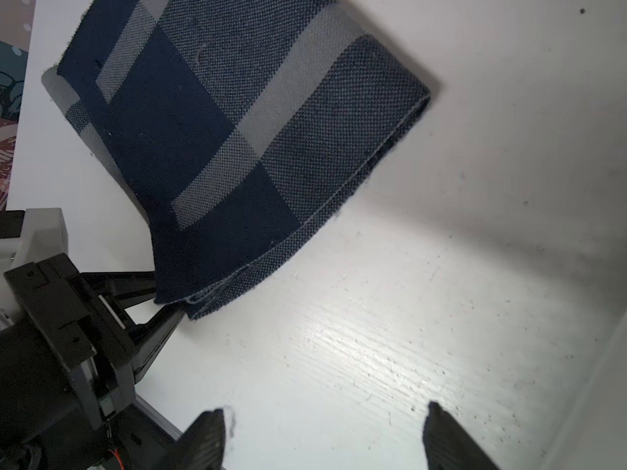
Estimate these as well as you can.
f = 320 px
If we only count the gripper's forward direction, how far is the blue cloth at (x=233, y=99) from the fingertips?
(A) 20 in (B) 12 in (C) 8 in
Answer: (C) 8 in
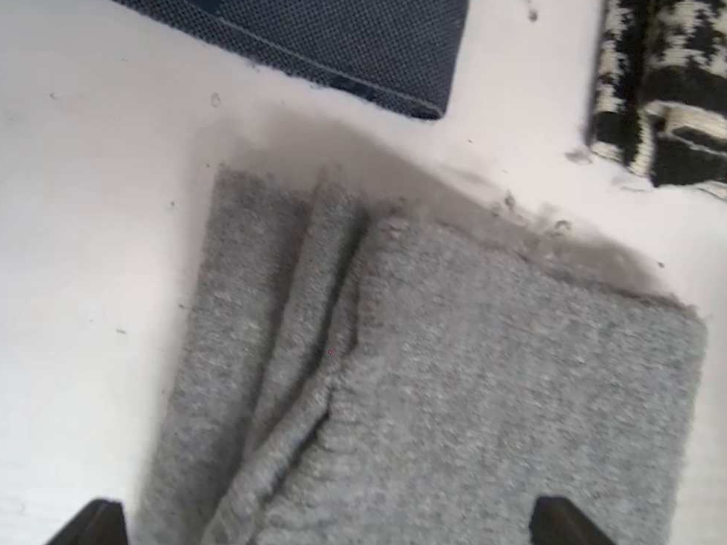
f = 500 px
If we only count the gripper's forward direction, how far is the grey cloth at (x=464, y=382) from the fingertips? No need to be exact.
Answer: 3 in
